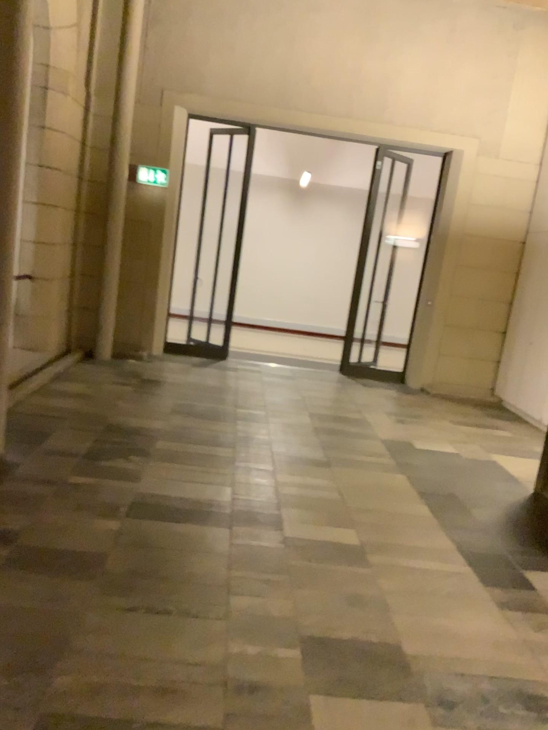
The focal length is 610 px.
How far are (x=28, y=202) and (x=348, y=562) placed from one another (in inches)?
118

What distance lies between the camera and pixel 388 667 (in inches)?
97.5

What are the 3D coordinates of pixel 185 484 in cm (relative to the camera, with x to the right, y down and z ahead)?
(-56, 83, 395)

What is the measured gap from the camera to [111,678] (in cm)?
218

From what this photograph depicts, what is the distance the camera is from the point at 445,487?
460 cm

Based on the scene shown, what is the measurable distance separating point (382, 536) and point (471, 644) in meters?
0.99

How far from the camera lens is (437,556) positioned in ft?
11.5

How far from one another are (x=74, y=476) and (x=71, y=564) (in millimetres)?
1062

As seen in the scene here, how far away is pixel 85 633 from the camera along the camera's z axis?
240 centimetres

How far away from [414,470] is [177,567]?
2471 millimetres

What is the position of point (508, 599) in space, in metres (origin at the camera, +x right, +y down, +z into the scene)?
(1.21, 1.25, 3.15)

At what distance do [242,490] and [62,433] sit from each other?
149 centimetres

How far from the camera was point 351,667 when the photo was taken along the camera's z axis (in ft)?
8.03

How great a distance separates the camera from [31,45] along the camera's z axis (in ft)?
12.2

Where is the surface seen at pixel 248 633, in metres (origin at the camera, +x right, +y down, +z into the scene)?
(-0.10, 1.15, 2.55)

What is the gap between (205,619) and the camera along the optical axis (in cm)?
260

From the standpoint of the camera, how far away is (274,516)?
3.69m
